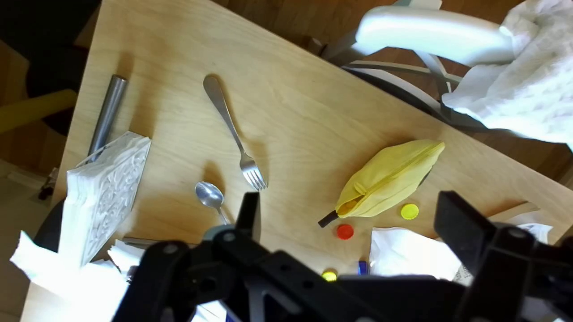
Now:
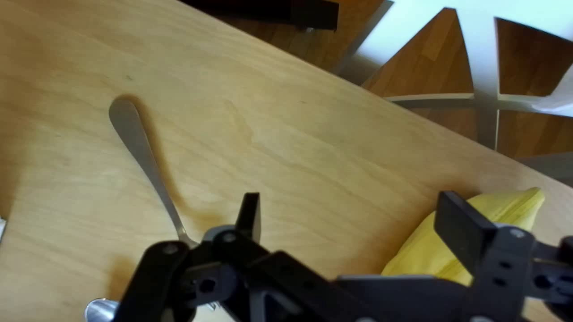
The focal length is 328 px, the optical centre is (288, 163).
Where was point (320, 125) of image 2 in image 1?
[322, 95]
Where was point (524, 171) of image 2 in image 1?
[444, 128]
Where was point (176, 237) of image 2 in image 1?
[238, 153]
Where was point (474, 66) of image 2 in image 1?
[424, 60]
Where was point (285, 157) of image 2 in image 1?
[300, 112]
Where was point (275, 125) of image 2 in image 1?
[296, 94]
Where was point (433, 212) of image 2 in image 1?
[385, 148]
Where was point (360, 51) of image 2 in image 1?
[352, 47]
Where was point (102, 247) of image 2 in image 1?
[199, 155]
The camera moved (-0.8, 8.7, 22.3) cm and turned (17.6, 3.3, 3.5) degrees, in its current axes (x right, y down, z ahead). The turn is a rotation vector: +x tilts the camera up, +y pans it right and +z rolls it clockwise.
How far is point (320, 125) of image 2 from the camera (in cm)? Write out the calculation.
Match in image 1: (322, 95)
Lens distortion: small
Corrected for the turn = (322, 95) rotated by (-17.6, -3.3, -3.5) degrees = (301, 196)
Shift in y = 196 - 125 = 71 px
Pixels from centre = 196 - 163 = 33 px
Depth = (focal length * move down - pixels from centre * move ahead) / shift = (328 * 8.7 - 33 * 22.3) / 71 = (2853.6 - 735.9) / 71 = 2117.7 / 71 = 29.8 cm
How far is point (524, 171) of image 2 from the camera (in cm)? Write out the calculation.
Match in image 1: (444, 128)
Lens distortion: small
Corrected for the turn = (444, 128) rotated by (-17.6, -3.3, -3.5) degrees = (423, 220)
Shift in x = 423 - 524 = -101 px
Pixels from centre = 423 - 288 = 135 px
Depth = (focal length * move right - pixels from centre * move ahead) / shift = (328 * (-0.8) - 135 * 22.3) / (-101) = (-262.4 - 3010.5) / (-101) = -3272.9 / (-101) = 32.4 cm
